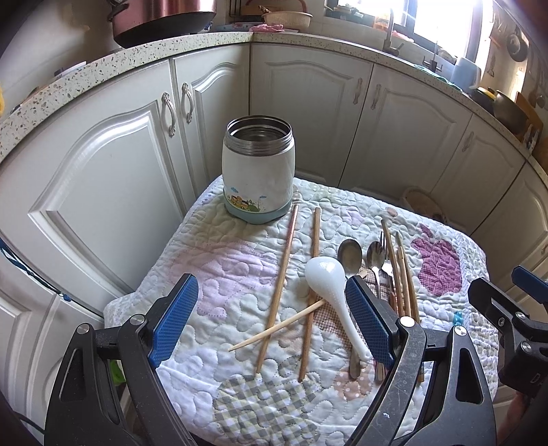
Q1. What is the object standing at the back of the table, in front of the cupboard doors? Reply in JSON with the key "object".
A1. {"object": "white canister with a metallic rim"}

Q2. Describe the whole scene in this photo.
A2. A table with a patterned cloth stands in a kitchen, holding a white canister, thin wooden sticks and several spoons. White cupboards with a speckled worktop curve around behind it. Black gripper parts with blue tips reach in from the lower edge and the right side.

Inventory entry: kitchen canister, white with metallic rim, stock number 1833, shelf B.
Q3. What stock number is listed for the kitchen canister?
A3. The stock number listed for the kitchen canister is 1833.

Q4. Edge to edge, how wide is the white jar at (x=259, y=172) (mm)? A rough figure will do. Say it as you would aloud.
A4. ninety-four millimetres

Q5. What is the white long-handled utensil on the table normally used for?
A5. Scooping or serving food

